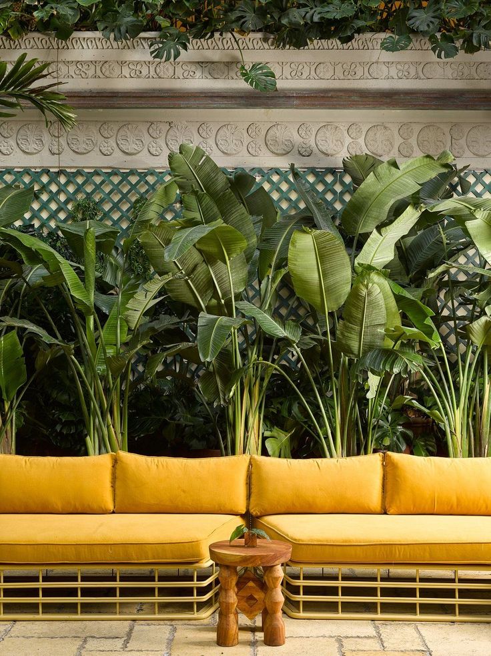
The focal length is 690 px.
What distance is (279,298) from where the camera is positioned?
5.04 meters

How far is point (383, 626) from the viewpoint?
287 cm

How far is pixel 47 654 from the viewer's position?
8.42 ft

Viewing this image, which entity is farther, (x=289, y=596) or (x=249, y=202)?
(x=249, y=202)

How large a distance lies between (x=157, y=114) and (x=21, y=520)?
10.3 feet

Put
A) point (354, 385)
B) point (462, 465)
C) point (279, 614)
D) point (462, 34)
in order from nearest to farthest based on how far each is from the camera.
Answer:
point (279, 614)
point (462, 465)
point (354, 385)
point (462, 34)

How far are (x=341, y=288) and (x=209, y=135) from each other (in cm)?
192

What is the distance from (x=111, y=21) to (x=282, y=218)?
187 cm

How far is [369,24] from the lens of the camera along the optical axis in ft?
16.4

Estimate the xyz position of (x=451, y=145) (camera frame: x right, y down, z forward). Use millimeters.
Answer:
(1543, -1363, 5152)

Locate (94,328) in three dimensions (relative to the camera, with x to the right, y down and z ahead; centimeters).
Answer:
(-101, 0, 459)

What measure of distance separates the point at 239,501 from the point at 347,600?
30.7 inches

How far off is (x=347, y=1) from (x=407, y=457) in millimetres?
3261

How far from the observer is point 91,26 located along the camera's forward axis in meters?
5.15

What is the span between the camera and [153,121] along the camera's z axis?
5121mm

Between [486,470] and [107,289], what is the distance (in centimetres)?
268

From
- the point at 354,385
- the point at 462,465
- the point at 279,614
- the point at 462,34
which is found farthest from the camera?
the point at 462,34

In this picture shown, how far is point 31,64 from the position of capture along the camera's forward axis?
4238mm

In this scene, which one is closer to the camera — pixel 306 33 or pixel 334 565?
pixel 334 565

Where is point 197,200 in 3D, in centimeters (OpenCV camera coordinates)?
(-28, -76, 407)

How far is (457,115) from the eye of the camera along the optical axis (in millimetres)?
5152

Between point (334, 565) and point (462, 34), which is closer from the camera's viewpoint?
point (334, 565)

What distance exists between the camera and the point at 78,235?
3959 mm
